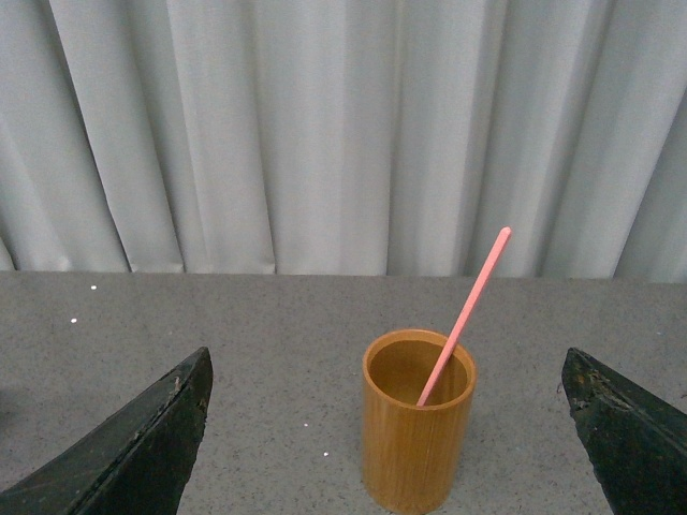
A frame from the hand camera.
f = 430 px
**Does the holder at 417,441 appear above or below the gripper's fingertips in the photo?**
below

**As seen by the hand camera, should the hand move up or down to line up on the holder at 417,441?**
down

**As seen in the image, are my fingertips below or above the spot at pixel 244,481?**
above

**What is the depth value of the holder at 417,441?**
about 29.5 cm

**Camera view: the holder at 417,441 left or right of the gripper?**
right

